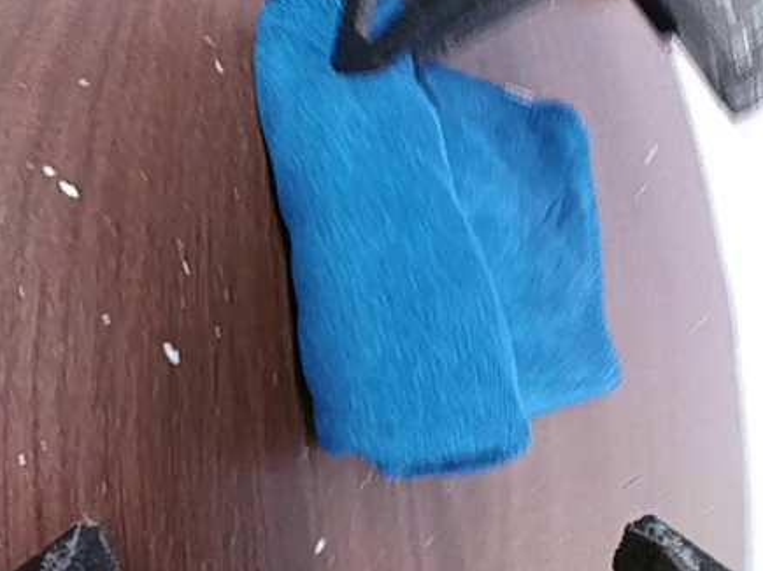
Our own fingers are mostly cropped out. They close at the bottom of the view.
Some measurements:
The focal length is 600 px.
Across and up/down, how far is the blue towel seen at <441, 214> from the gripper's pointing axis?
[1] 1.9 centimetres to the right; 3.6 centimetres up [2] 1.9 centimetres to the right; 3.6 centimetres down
[1] 1.9 centimetres to the right; 3.6 centimetres up
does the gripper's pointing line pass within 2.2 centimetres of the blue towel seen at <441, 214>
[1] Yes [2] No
[2] No
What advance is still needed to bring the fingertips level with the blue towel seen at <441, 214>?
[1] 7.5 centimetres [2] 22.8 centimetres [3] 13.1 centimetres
[1] 7.5 centimetres
